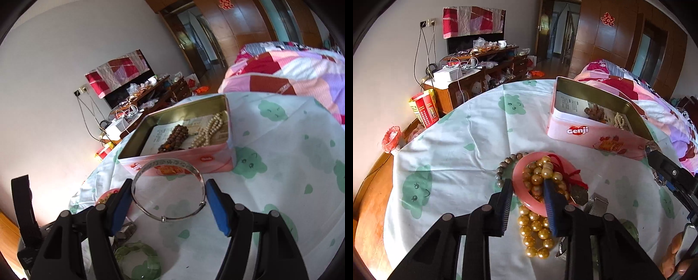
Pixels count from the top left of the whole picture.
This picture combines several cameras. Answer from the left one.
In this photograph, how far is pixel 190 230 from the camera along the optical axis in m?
0.124

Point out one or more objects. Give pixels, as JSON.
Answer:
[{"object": "pearl strand", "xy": [209, 131]}, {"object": "green bangle", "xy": [138, 262]}, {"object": "silver bangle", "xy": [168, 189]}]

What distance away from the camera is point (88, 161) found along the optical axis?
52.13 inches

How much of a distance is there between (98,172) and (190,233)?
11.50 inches

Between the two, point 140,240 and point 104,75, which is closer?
point 140,240

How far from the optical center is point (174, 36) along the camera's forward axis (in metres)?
2.256

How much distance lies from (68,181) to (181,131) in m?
1.506

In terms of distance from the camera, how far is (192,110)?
281 millimetres

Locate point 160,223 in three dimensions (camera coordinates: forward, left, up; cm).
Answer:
(14.8, 1.0, -9.8)

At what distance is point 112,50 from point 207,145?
2014 millimetres

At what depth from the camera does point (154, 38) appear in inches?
75.45

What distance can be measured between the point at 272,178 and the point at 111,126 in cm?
127.0

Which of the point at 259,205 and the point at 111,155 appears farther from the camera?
the point at 111,155

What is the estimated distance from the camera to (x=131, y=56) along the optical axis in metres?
1.455

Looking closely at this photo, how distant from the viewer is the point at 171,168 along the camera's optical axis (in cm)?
19.2

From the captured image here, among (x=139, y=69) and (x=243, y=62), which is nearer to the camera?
(x=243, y=62)

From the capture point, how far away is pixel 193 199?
15.5 cm

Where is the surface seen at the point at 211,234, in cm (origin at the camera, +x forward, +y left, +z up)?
(11.0, -4.5, -9.0)
